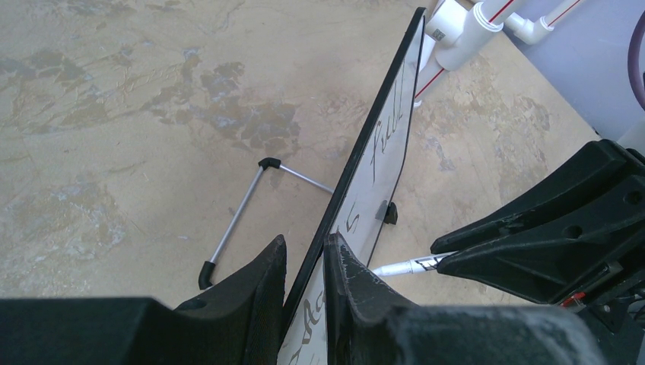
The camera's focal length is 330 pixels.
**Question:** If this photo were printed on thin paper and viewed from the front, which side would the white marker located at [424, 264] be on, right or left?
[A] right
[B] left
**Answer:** [A] right

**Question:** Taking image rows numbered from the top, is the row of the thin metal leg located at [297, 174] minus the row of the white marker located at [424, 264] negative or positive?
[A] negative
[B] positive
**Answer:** [A] negative

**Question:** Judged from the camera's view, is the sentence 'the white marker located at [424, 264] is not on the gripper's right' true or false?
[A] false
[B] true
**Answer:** [A] false

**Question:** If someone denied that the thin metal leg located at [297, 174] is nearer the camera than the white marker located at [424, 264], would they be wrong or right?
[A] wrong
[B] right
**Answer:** [B] right

